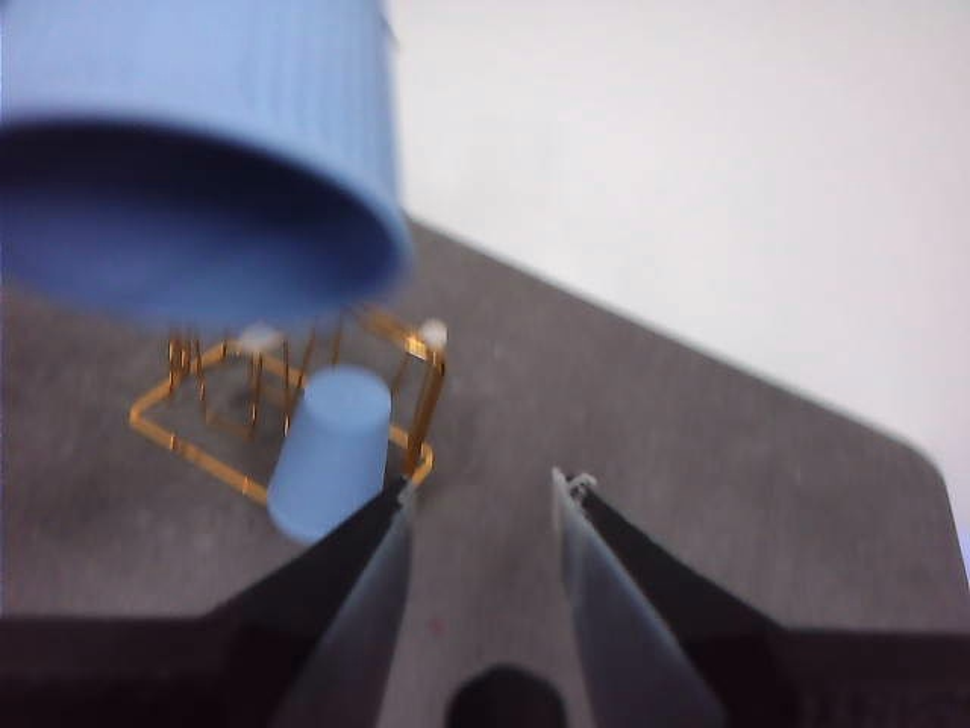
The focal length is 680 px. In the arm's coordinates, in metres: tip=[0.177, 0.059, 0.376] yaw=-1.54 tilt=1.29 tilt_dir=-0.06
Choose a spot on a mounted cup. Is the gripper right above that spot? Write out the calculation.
Mounted cup: at (331, 452)
Spot straight below the gripper: below the picture
Error right in the picture ≈ -0.033 m
Error up in the picture ≈ 0.214 m
Picture right, in the arm's axes = (cos(yaw), sin(yaw)) = (cos(-1.54), sin(-1.54)) = (0.031, -1.000)
Picture up, in the arm's axes = (-sin(yaw), cos(yaw)) = (1.000, 0.031)
Move = error right * picture right + error up * picture up = -0.033 * (0.031, -1.000) + 0.214 * (1.000, 0.031) = (0.213, 0.040) m
Goal = tip + move = (0.177, 0.059) + (0.213, 0.040) = (0.390, 0.099) m
Length of the move = sqrt(0.213^2 + 0.040^2) = 0.217 m
Lined up (within 0.02 m)? 0.217 >= 0.02, so no
